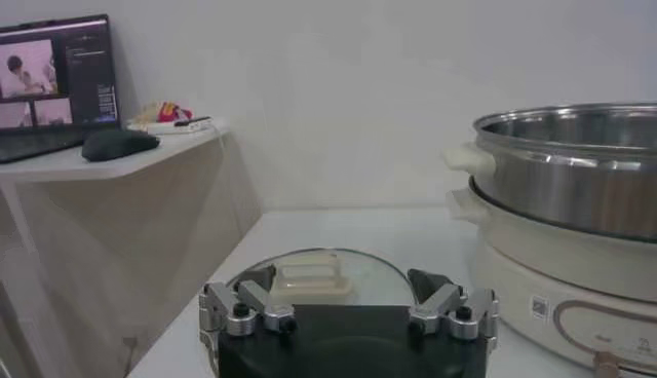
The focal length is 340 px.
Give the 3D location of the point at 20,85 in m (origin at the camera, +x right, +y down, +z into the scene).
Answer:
(-0.724, -0.244, 0.782)

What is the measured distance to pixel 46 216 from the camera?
929 millimetres

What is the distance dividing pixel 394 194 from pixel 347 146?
147mm

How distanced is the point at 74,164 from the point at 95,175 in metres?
0.057

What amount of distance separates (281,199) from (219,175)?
160 mm

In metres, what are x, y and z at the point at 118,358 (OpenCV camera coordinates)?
(-0.654, 0.520, 1.032)

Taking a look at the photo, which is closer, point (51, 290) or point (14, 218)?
point (14, 218)

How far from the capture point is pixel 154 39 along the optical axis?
2.352 feet

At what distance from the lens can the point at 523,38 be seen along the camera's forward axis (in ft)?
1.975

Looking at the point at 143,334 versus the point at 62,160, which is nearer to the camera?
the point at 62,160

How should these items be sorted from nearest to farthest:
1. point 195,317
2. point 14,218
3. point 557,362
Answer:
1. point 557,362
2. point 195,317
3. point 14,218

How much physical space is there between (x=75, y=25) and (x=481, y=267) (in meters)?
0.923

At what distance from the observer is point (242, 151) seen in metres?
0.764

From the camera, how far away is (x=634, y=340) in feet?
0.938

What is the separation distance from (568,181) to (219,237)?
2.475 ft

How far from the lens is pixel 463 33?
0.617 metres

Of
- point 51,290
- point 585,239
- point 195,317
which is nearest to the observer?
point 585,239

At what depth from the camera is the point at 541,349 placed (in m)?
0.357

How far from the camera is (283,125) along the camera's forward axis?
729mm

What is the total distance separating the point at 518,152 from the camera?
309mm

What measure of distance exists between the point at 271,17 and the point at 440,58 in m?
0.339

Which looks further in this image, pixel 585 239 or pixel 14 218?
pixel 14 218

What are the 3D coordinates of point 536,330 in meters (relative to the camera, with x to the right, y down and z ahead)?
(0.214, 0.145, 0.347)
